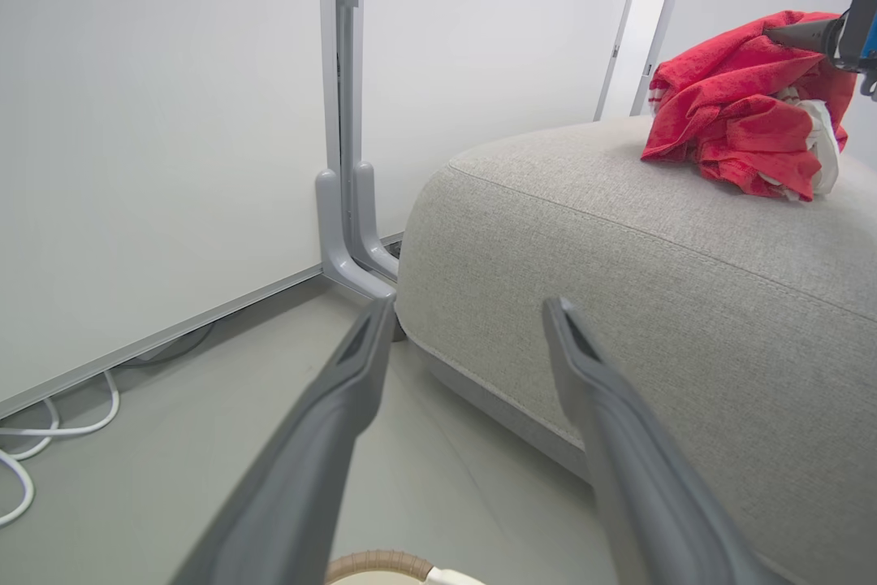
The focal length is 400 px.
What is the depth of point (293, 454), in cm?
6.3
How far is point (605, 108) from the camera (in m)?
1.417
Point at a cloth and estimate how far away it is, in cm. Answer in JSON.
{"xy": [724, 127], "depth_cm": 35.1}
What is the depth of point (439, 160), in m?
0.846
